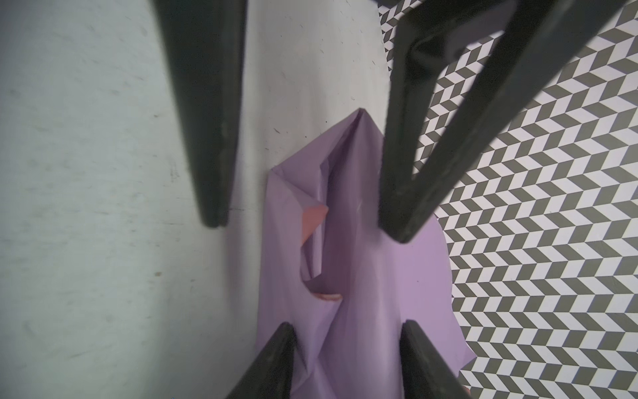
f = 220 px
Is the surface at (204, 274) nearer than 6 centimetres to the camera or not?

no

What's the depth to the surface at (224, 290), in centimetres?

about 12.3 centimetres

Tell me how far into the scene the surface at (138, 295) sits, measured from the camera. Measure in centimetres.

about 9.1 centimetres

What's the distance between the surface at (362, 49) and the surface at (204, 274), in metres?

about 0.493 metres

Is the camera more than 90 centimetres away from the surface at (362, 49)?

no

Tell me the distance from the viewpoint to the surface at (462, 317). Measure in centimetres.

about 43.1 centimetres

